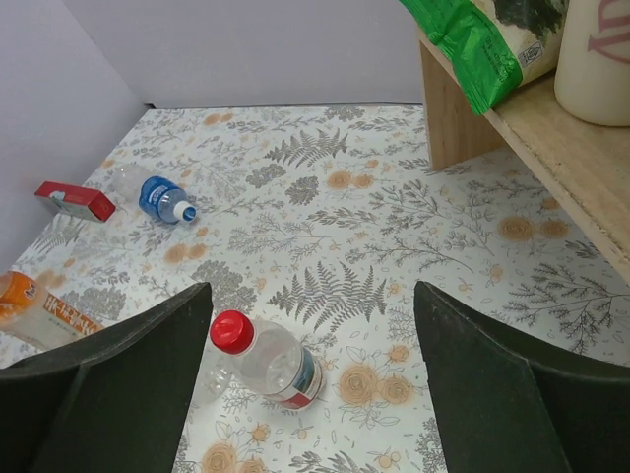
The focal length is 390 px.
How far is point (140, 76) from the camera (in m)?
0.917
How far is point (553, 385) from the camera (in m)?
0.063
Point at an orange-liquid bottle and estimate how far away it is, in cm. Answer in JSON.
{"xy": [33, 315], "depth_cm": 43.1}
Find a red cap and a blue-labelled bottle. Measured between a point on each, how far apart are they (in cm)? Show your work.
Red cap: at (230, 329), depth ≈ 29.4 cm
Blue-labelled bottle: at (160, 197), depth ≈ 62.9 cm
Difference in the image plane ≈ 23.3 cm
Depth difference = 62.9 - 29.4 = 33.5 cm
Total distance = √(difference in the image plane² + depth difference²) = √(23.3² + 33.5²) = 40.8 cm
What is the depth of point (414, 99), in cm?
68.3
